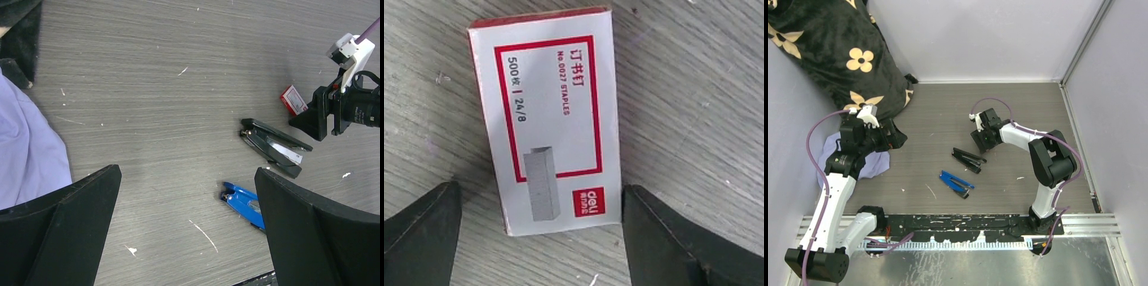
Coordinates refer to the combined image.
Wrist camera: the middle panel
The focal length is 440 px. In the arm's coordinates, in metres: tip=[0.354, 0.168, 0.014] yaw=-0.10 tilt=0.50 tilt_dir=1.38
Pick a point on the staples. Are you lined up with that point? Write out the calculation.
Staples: pixel (548, 128)
Spot straight below the gripper: (540, 194)
Offset right in the picture: about 0.002 m
Offset up in the picture: about 0.027 m
Picture right, in the arm's axes = (cos(yaw), sin(yaw)) = (cos(-0.10), sin(-0.10)) = (0.995, -0.100)
Picture up, in the arm's axes = (-sin(yaw), cos(yaw)) = (0.100, 0.995)
Move = offset right * picture right + offset up * picture up = 0.002 * (0.995, -0.100) + 0.027 * (0.100, 0.995) = (0.005, 0.027) m
Target = tip + move = (0.354, 0.168) + (0.005, 0.027) = (0.359, 0.195) m
Length of the move = sqrt(0.005^2 + 0.027^2) = 0.027 m
Lined up (within 0.02 m)? 0.027 >= 0.02, so no
